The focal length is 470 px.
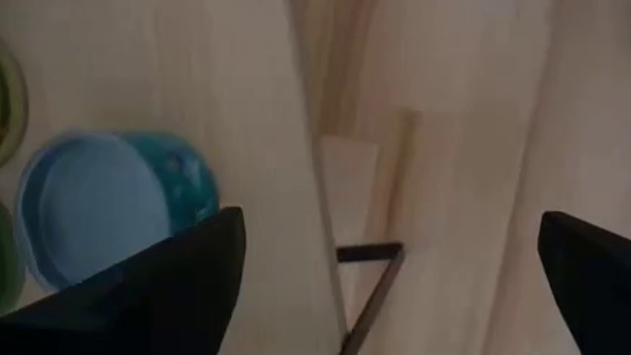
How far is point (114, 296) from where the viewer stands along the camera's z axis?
6.8 cm

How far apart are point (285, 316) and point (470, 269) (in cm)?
16.8

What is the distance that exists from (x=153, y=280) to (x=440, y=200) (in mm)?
259

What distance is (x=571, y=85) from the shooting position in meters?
0.272

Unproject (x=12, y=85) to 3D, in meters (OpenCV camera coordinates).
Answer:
(-0.128, -0.039, 0.207)

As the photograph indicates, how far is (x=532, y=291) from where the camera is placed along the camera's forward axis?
0.970ft

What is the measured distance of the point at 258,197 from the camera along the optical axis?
0.600 feet

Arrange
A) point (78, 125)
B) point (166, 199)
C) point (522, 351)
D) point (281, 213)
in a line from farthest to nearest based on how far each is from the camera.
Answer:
point (522, 351) > point (78, 125) > point (281, 213) > point (166, 199)

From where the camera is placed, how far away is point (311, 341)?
7.23 inches

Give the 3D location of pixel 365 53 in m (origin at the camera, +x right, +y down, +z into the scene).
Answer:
(0.034, -0.084, 0.310)

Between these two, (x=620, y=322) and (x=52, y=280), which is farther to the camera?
(x=52, y=280)

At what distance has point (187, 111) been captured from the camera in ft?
0.617

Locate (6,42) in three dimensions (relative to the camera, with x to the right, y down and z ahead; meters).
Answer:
(-0.134, -0.059, 0.212)

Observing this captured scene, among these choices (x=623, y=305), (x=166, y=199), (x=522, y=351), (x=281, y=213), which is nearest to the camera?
(x=623, y=305)

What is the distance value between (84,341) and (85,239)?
131 millimetres

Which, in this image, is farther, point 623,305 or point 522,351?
point 522,351

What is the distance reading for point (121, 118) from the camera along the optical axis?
0.198 m

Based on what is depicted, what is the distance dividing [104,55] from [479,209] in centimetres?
23.1

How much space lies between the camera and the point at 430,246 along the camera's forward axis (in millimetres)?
314

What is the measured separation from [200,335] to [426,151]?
0.244m

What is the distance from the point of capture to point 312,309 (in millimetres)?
182

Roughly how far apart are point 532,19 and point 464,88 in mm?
59

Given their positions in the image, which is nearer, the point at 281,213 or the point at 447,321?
the point at 281,213
